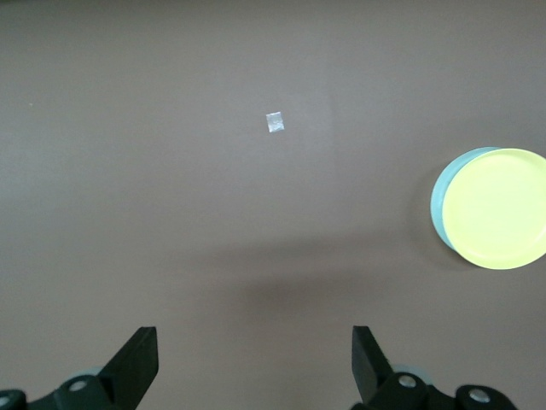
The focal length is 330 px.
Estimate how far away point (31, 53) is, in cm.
54.7
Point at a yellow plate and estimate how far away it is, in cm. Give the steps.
Pixel: (493, 213)
Edges: (494, 150), (494, 268)
Size in the image = 268 - 150 = 118 px
Real size ≈ 17.8 cm
Depth = focal length · real size / size in the image = 330 · 17.8 / 118 = 49.8 cm
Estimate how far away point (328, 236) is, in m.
0.550
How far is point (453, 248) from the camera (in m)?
0.503
